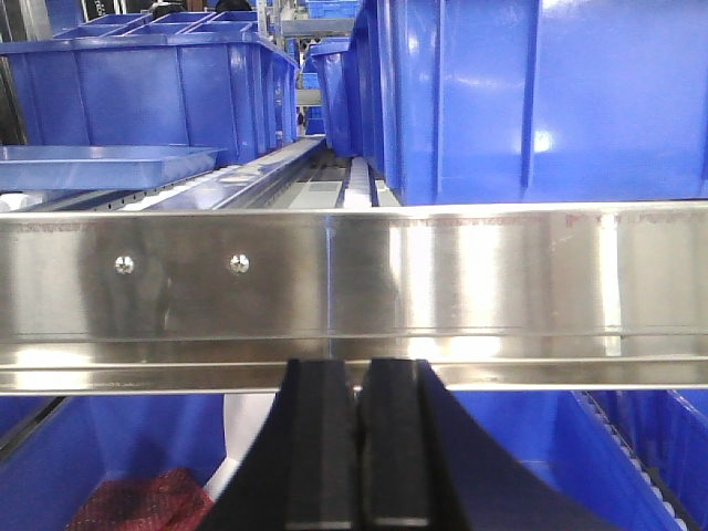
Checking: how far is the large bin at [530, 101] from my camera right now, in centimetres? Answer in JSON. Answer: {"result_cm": 35.0}
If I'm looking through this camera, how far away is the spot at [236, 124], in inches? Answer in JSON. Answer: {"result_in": 28.8}
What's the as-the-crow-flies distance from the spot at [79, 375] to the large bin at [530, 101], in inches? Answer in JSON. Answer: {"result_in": 12.2}
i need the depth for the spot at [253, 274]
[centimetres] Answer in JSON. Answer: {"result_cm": 28.0}
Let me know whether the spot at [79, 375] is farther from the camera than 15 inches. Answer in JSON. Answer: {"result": false}
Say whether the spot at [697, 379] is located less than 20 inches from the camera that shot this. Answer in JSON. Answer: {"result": true}
